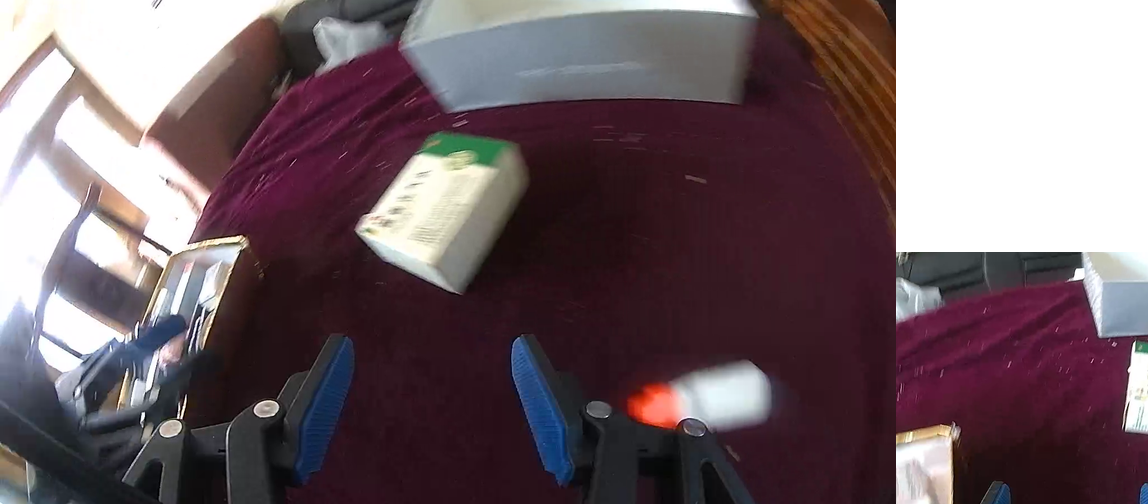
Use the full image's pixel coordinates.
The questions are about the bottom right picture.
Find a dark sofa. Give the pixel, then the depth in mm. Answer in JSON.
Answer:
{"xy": [1007, 254], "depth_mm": 1203}

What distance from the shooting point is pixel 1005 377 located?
33.4 centimetres

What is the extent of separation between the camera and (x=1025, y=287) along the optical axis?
56.4 cm

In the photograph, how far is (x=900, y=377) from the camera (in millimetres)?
389

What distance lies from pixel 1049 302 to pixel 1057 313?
50mm

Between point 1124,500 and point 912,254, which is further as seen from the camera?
point 912,254

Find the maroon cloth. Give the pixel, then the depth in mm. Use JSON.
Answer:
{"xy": [1028, 387], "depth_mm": 310}

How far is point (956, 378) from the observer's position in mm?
355

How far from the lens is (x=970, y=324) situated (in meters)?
0.473

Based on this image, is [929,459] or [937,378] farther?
[937,378]

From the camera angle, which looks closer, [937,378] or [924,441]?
[924,441]

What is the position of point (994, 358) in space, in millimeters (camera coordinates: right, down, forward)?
(-39, -27, 370)

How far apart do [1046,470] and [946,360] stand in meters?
0.246

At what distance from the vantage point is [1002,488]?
10.3 centimetres

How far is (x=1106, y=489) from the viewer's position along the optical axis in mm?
194

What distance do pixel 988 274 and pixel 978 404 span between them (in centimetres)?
107.5

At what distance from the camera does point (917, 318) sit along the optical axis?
56.7 centimetres

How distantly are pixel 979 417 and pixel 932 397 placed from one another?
0.285ft

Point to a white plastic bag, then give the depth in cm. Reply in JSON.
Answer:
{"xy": [912, 295], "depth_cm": 105.7}

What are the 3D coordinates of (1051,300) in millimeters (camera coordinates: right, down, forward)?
(51, -147, 482)
